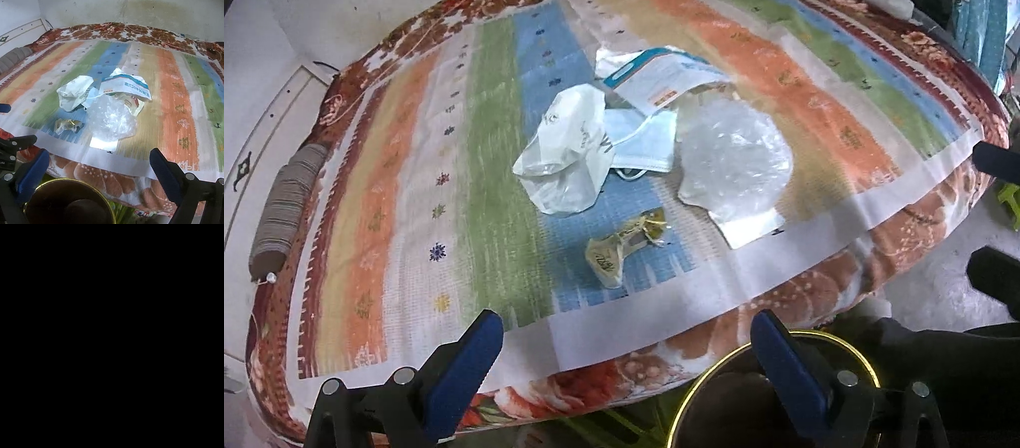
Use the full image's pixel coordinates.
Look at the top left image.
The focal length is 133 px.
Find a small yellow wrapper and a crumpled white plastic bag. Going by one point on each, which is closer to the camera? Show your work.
Small yellow wrapper: at (66, 125), depth ≈ 33.9 cm
Crumpled white plastic bag: at (75, 91), depth ≈ 37.9 cm
Comparison: 33.9 < 37.9
Closer: small yellow wrapper
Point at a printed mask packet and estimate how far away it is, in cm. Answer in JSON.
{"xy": [126, 85], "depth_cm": 36.8}
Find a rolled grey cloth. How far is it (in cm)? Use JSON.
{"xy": [12, 58], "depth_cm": 78.9}
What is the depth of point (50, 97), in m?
0.464
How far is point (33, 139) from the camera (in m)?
0.180
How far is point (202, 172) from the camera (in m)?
0.227
